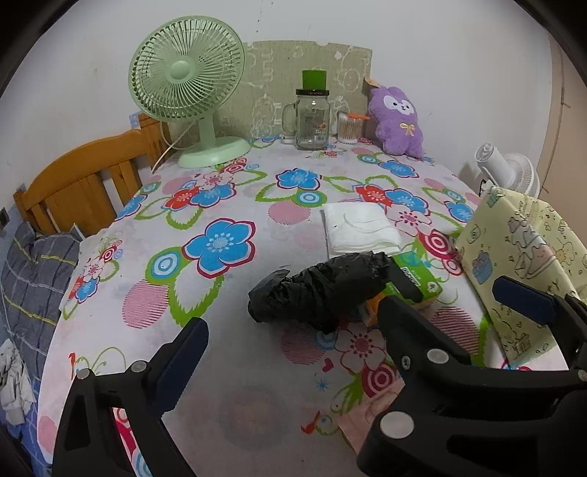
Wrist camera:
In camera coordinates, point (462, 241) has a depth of 7.9 inches.
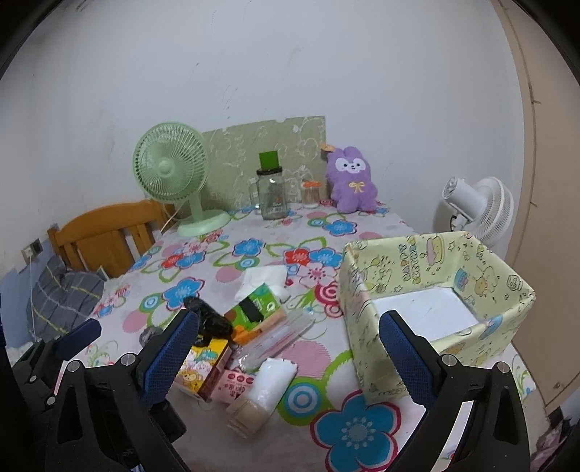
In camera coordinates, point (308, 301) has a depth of 12.5 inches.
